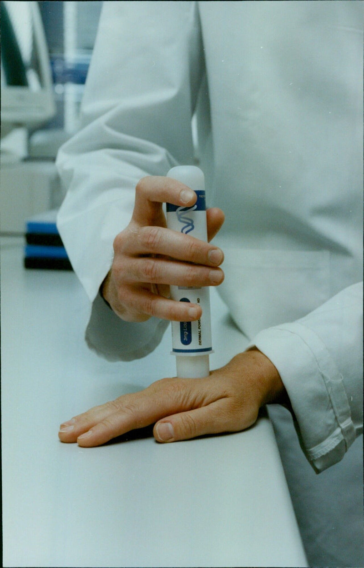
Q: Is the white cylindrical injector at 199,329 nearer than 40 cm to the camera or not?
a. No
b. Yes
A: a
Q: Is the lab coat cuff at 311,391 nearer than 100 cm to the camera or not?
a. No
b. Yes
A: b
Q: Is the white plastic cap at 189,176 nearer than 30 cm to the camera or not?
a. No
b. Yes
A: a
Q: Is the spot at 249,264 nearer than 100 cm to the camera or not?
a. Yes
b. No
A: a
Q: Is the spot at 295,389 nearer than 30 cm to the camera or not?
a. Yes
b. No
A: b
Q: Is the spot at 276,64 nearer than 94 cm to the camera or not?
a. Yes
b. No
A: a
